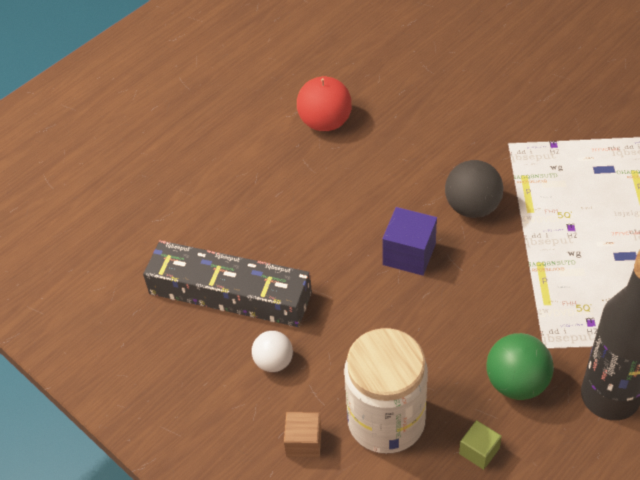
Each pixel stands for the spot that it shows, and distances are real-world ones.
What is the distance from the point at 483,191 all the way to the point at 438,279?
0.111m

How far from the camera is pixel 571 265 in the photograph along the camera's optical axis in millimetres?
1172

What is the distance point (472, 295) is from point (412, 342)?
19.3cm

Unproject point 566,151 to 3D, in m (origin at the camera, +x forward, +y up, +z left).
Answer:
(1.278, 0.108, -0.301)

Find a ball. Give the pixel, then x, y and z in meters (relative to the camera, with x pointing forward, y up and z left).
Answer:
(272,351), at (1.077, -0.115, 0.049)

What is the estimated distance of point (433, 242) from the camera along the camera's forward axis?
1.184 m

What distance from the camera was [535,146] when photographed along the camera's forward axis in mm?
1286

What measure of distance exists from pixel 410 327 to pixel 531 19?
1.744 feet

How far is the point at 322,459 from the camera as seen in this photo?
41.02 inches

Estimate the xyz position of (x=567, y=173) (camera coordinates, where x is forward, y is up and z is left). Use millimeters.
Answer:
(1256, 80, -297)

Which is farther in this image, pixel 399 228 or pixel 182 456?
pixel 399 228

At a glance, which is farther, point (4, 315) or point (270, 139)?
point (270, 139)

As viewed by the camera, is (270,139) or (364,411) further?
(270,139)

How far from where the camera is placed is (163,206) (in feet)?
4.129

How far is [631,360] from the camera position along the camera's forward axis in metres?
0.962

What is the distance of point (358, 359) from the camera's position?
3.197 ft

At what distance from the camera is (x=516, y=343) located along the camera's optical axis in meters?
1.036

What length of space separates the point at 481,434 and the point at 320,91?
0.478 meters
